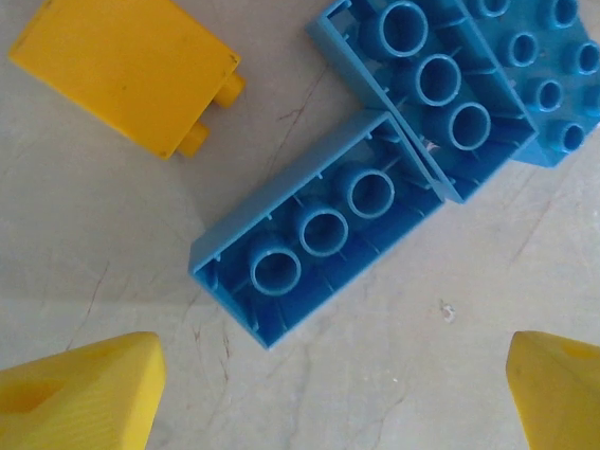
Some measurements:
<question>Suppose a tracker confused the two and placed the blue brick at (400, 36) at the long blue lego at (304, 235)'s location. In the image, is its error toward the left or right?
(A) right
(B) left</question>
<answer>B</answer>
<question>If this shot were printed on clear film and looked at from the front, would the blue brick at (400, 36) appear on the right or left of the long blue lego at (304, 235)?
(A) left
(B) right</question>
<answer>B</answer>
